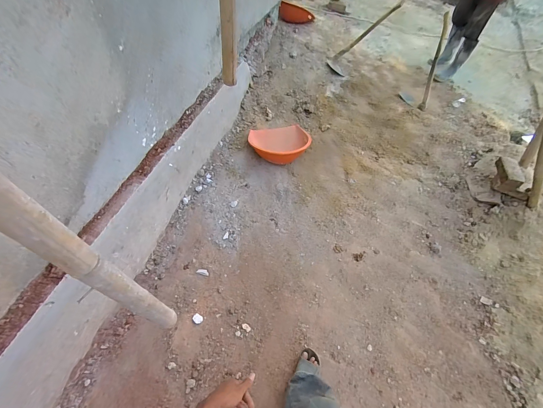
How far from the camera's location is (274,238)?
1621 millimetres

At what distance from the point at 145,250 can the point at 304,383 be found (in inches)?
42.62

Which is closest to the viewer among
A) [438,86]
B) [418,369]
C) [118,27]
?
[118,27]

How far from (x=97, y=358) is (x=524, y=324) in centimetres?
215.8

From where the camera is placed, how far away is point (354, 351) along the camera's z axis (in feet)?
4.181

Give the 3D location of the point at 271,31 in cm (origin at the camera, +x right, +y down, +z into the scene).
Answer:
(0.6, -154.0, 242.6)

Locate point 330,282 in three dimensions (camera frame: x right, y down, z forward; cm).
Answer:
(32.7, 43.0, 144.5)

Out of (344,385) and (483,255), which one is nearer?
(344,385)

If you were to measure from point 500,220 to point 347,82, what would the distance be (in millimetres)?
1565

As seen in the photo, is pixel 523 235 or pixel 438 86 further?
pixel 438 86

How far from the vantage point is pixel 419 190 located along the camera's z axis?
182.9cm

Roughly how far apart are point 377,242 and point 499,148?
131.5 centimetres

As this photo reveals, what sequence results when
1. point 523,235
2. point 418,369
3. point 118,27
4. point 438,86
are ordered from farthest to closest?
point 438,86 → point 523,235 → point 418,369 → point 118,27

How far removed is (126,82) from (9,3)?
0.445m

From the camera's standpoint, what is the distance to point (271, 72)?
7.702 feet

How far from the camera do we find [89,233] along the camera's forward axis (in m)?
1.240

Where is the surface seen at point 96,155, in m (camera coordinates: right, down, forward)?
(-0.764, -0.212, 1.196)

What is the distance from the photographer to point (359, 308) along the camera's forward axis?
1376 mm

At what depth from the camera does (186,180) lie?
1.749 meters

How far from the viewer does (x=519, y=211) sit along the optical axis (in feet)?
5.155

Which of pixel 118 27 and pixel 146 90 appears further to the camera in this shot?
pixel 146 90

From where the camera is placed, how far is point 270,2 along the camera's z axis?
92.02 inches

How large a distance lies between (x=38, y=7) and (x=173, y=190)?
963 mm
